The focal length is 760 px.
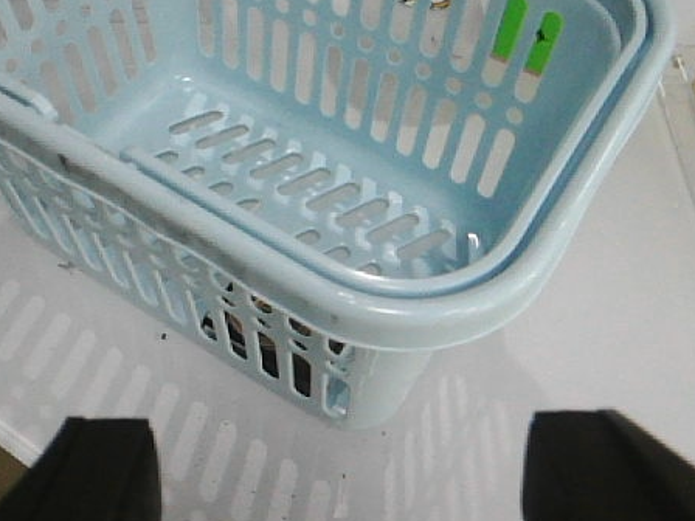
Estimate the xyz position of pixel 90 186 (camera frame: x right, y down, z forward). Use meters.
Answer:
(-0.089, -0.026, 0.263)

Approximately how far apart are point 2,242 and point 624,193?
39.7 centimetres

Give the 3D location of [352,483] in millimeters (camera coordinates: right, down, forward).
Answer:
(3, 114, 391)

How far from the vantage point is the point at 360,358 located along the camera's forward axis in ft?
1.010

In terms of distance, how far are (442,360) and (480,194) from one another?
10.5 centimetres

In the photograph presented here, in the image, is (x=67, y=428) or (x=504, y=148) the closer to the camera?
(x=67, y=428)

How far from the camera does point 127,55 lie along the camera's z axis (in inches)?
19.55

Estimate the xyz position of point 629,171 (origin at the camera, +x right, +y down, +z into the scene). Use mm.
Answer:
(191, -61, 529)

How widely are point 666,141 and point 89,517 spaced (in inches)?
21.22

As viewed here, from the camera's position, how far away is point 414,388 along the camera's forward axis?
16.69 inches

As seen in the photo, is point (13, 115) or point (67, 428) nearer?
point (67, 428)

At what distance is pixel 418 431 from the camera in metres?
0.410

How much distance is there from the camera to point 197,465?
0.388 m

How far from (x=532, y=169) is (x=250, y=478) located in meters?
0.220

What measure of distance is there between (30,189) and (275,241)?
0.619 ft

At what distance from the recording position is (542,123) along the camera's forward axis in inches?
15.64

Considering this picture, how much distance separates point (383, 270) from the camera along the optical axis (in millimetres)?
456

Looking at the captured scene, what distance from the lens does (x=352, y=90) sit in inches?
19.09

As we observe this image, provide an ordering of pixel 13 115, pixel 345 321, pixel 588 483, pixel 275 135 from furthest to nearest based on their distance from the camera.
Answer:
pixel 275 135, pixel 13 115, pixel 345 321, pixel 588 483

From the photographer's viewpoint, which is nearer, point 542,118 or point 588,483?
point 588,483

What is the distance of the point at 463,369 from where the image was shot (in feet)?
1.422

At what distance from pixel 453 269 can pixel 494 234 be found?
0.105 ft

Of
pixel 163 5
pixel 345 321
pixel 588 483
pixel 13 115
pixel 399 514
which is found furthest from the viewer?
pixel 163 5
